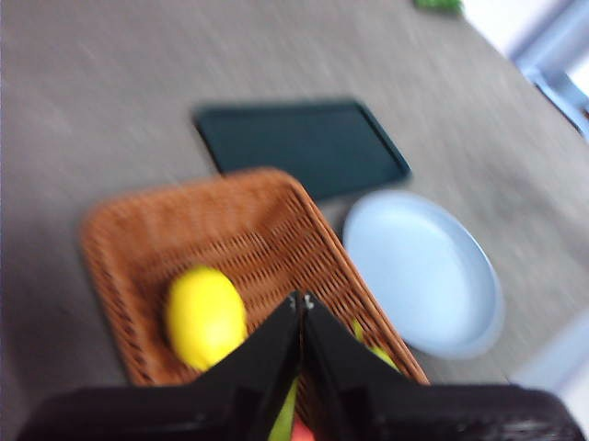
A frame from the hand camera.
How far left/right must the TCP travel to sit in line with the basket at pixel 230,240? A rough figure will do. 7 cm to the left.
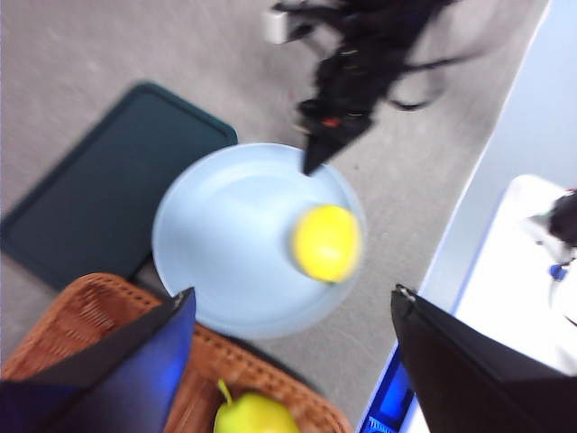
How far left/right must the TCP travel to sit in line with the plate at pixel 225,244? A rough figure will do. 8 cm to the left.
